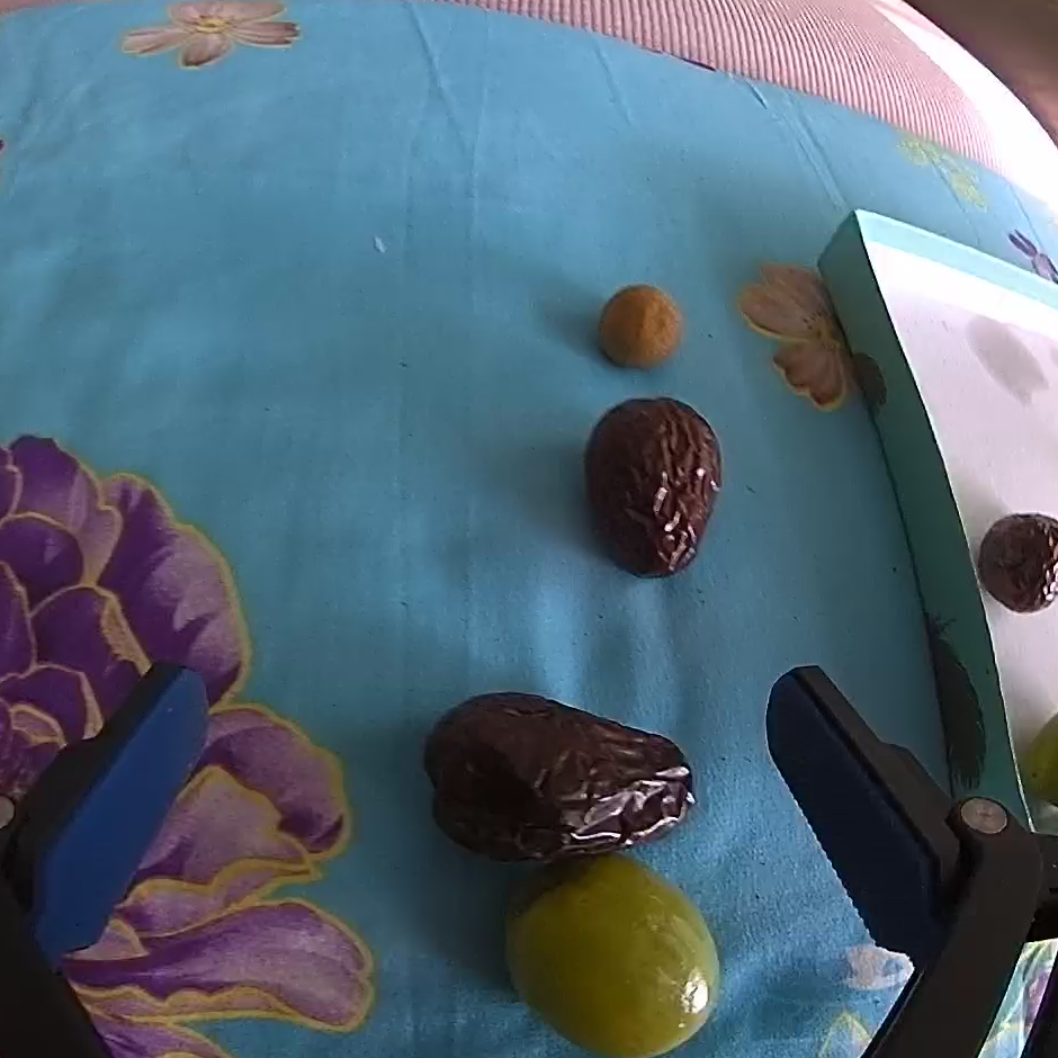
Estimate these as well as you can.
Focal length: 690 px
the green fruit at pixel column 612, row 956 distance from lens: 101 mm.
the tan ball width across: 26 mm.
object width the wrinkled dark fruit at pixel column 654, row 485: 34 mm.
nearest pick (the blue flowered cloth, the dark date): The dark date.
